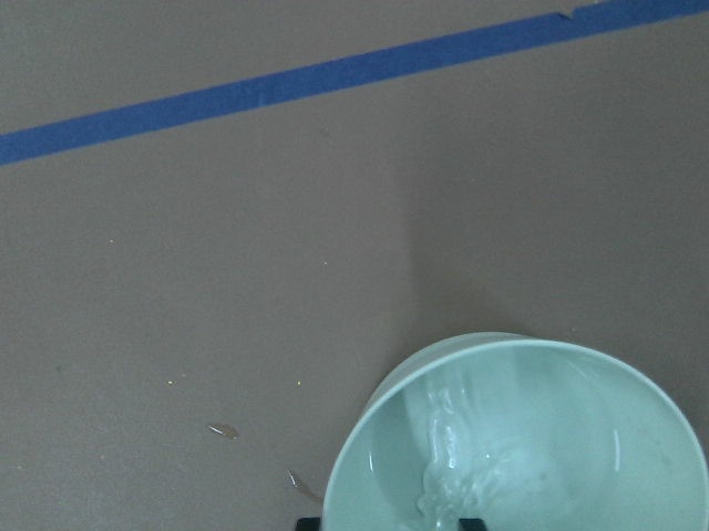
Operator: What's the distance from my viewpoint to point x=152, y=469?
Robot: Estimated at 209 mm.
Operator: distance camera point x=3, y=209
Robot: It's roughly 188 mm from the lens.
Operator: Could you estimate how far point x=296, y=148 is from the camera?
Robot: 185 mm or so.
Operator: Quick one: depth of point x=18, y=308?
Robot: It's about 195 mm away.
